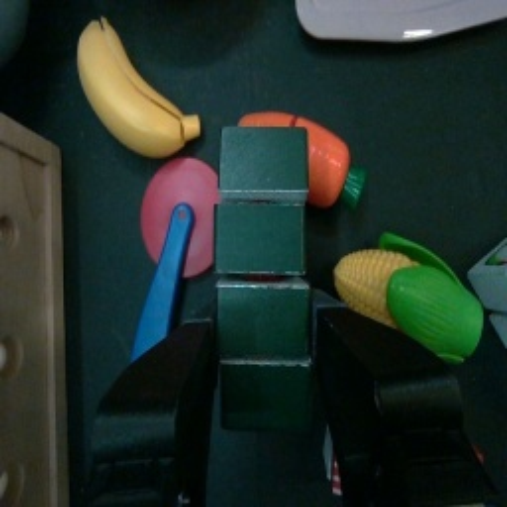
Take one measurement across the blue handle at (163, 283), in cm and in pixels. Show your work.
Actual span ~ 1.6 cm
Edges: (152, 281), (177, 287)
Apparent span = sqrt((177 - 152)**2 + (287 - 281)**2) = 26 px
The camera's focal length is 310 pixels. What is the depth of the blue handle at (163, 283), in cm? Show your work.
Distance = focal length * actual span / apparent span = 310 * 1.6 / 26 = 19.1 cm
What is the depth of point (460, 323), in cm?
14.8
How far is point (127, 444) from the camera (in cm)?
7.0
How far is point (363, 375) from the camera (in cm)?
8.1
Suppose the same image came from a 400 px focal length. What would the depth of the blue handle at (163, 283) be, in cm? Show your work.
Distance = focal length * actual span / apparent span = 400 * 1.6 / 26 = 24.6 cm
